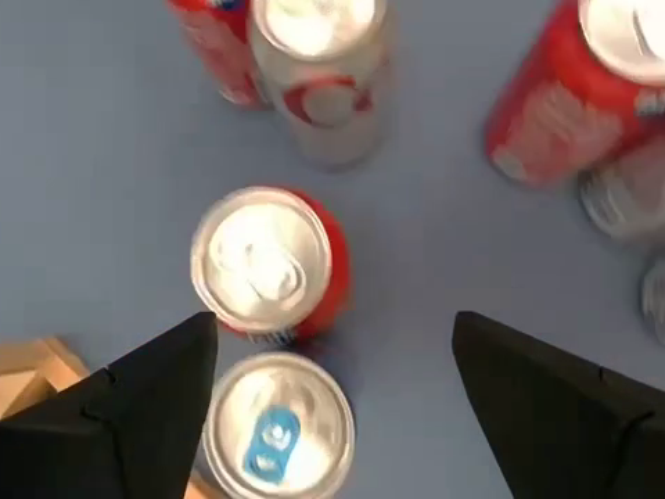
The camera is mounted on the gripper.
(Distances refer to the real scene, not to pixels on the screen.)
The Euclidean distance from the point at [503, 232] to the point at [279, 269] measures 19.9 centimetres.
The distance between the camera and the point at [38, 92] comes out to 36.6 centimetres.
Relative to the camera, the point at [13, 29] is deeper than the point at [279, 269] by 20.2 centimetres.
